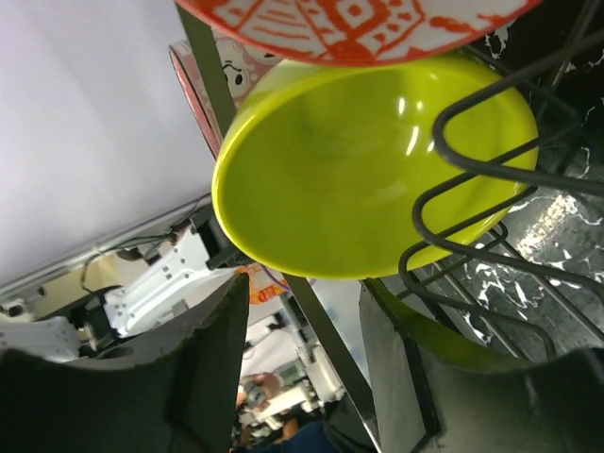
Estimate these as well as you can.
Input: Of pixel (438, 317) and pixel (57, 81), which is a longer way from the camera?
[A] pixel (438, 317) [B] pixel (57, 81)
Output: [B]
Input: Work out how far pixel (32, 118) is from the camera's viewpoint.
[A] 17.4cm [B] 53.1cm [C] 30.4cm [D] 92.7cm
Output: [B]
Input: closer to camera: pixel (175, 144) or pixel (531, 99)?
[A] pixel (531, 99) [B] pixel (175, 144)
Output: [A]
